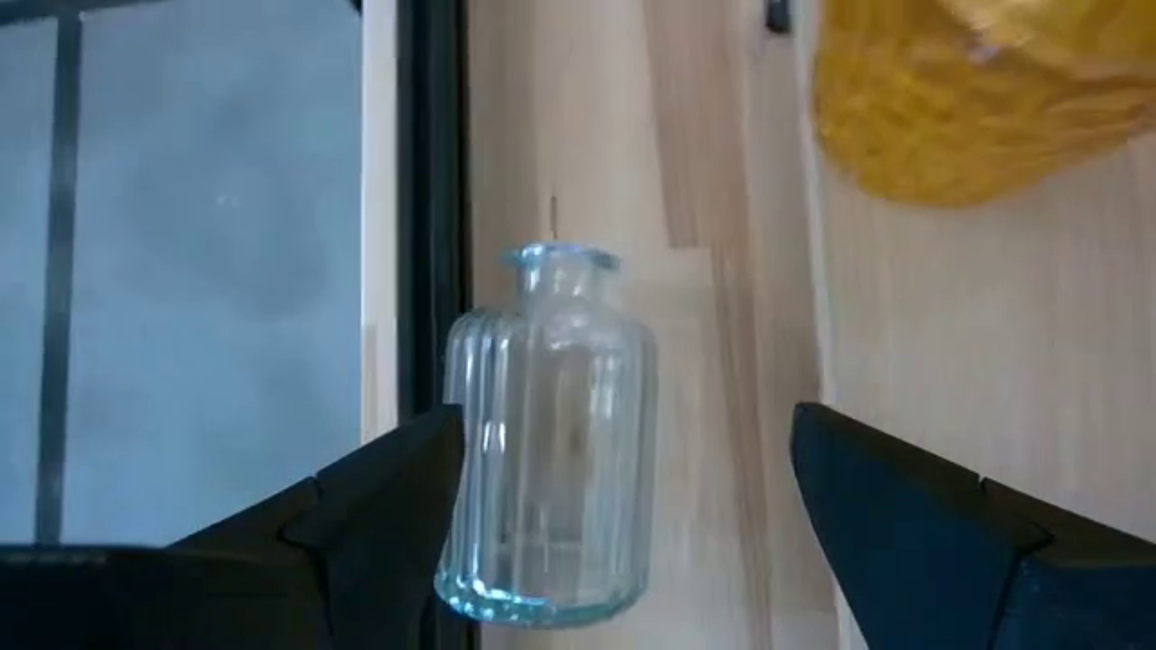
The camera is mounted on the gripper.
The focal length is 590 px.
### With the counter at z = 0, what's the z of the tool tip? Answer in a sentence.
The tool tip's height over the counter is 3.2 inches.

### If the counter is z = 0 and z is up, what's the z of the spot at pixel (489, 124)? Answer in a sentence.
Measured up from the counter, the spot at pixel (489, 124) is at 0.0 inches.

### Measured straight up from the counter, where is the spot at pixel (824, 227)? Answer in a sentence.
Relative to the counter, the height of the spot at pixel (824, 227) is 1.2 inches.

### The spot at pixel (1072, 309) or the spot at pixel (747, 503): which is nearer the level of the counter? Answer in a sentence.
Of the spot at pixel (1072, 309) and the spot at pixel (747, 503), the spot at pixel (747, 503) is lower.

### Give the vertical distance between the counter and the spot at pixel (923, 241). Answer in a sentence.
The spot at pixel (923, 241) is 1.3 inches above the counter.

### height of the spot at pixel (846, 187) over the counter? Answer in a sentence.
The spot at pixel (846, 187) is 1.3 inches above the counter.

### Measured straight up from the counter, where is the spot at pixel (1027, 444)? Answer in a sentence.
The spot at pixel (1027, 444) is 1.3 inches above the counter.

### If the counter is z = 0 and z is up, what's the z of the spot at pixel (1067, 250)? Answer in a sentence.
Measured up from the counter, the spot at pixel (1067, 250) is at 1.4 inches.

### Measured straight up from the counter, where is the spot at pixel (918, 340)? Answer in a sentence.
The spot at pixel (918, 340) is 1.3 inches above the counter.

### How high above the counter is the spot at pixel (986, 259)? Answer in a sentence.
Relative to the counter, the height of the spot at pixel (986, 259) is 1.4 inches.

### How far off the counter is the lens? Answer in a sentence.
The camera is 7.5 inches above the counter.

